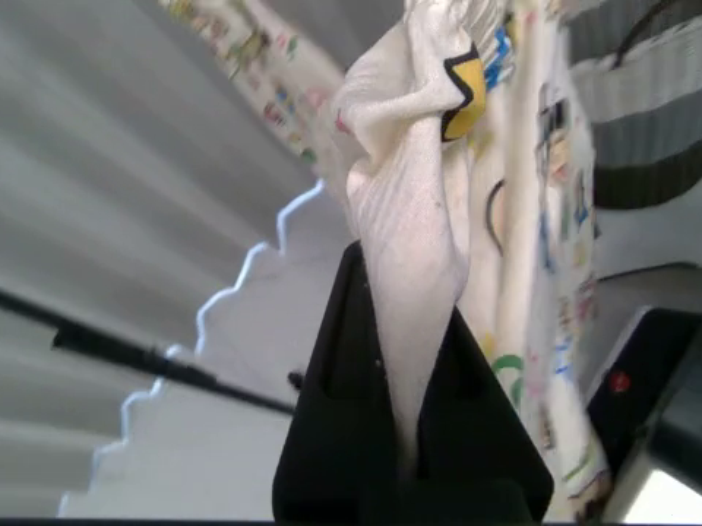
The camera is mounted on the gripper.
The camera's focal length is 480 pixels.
In terms of distance from the camera, does pixel (151, 414) exceed pixel (266, 443)? Answer: yes
How far do you reckon pixel (151, 414) is from pixel (47, 164)? Reply in plain English. Answer: Approximately 0.83 m.
What's the distance from my viewpoint to pixel (133, 221)? Reply in plain English. Answer: 1.22 m or so.
Can you tell how far pixel (209, 252) is from the camera? Reply in plain English. Answer: Maybe 1.43 m.
which of pixel (136, 235) and pixel (47, 164) does the camera see from farther away
Reply in plain English. Answer: Looks like pixel (136, 235).
How far does pixel (110, 485) lie from the point of view of this shot? Reply in plain English. Answer: 1.42 m, roughly.
